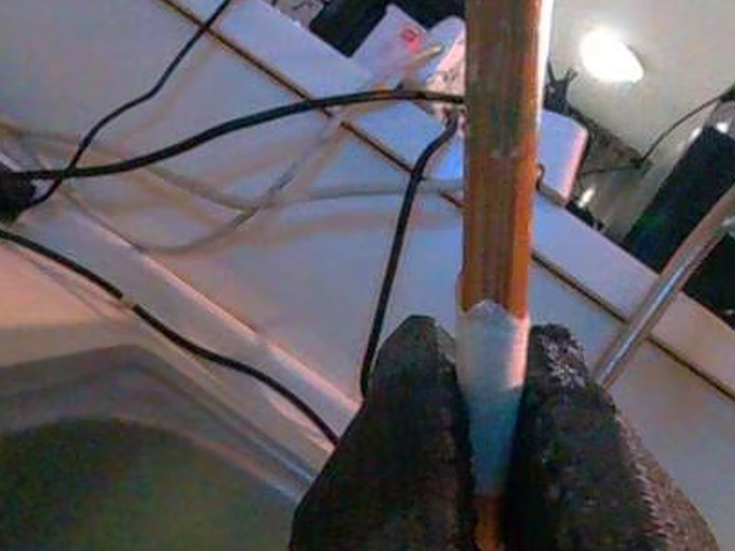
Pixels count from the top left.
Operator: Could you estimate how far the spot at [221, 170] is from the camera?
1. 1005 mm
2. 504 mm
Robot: 2
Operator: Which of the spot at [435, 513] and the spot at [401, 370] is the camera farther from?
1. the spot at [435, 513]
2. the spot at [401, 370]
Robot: 2
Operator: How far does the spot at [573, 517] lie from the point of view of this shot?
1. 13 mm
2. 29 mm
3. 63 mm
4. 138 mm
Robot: 3
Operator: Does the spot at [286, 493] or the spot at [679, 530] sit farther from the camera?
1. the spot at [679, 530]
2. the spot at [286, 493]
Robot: 2
